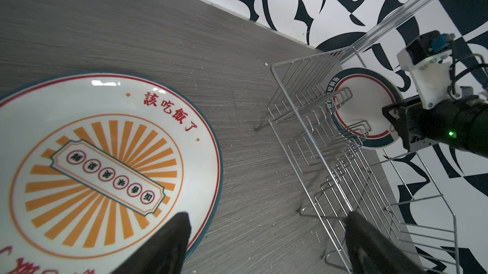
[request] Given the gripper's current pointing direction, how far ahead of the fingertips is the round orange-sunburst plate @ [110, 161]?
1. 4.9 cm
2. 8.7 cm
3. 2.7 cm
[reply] 2
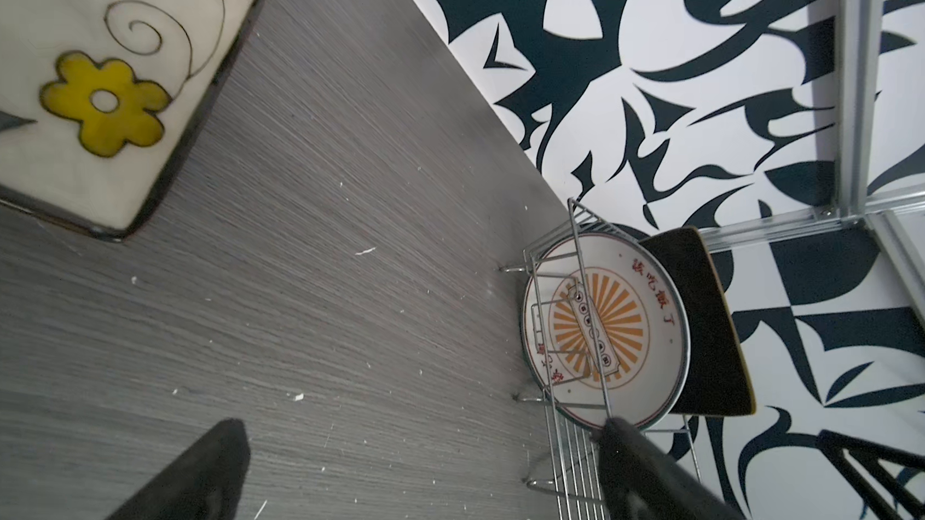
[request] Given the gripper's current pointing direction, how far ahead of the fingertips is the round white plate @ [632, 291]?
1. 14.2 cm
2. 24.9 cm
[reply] 2
